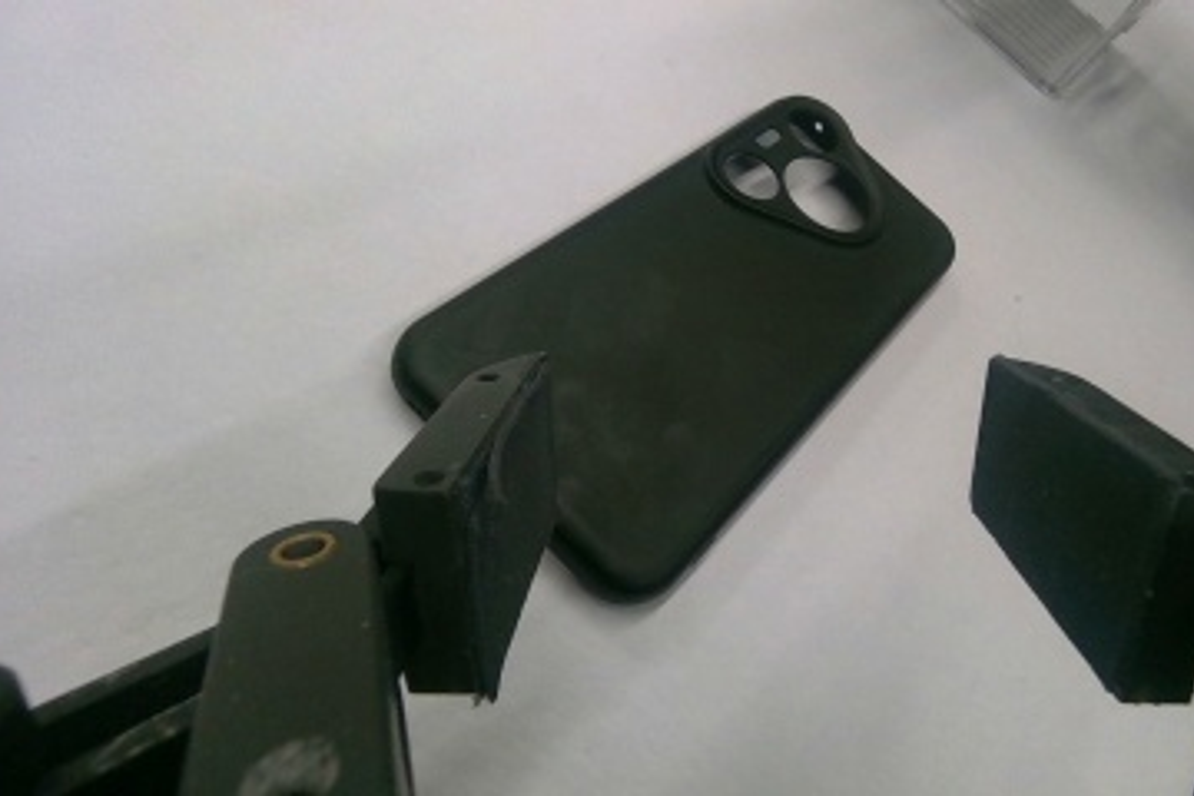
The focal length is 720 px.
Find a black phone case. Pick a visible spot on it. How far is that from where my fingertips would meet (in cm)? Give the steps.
Where the fingertips would meet: pixel (757, 411), depth ~ 11.2 cm
Black phone case: pixel (711, 310), depth ~ 18.1 cm
Forward = object depth - fingertip depth = 18.1 - 11.2 = 6.9 cm
Right of the fingertips ~ -0.5 cm
Down from the fingertips ~ -2.4 cm
Total distance = sqrt(forward**2 + right**2 + down**2) = sqrt(6.9**2 + (-0.5)**2 + (-2.4)**2) = 7.3 cm
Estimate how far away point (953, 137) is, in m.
0.276
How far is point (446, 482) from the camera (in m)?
0.070
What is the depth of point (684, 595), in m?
0.156
